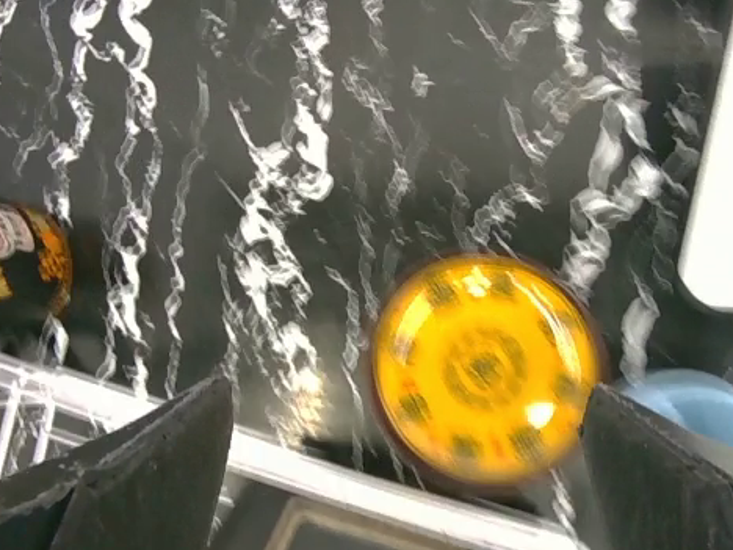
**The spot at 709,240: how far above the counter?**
Approx. 5.7 cm.

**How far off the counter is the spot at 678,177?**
Approx. 0.0 cm.

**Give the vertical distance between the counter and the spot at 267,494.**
Approx. 5.4 cm.

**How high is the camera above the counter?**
Approx. 40.5 cm.

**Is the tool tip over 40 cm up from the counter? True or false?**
False.

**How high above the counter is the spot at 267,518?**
Approx. 6.9 cm.

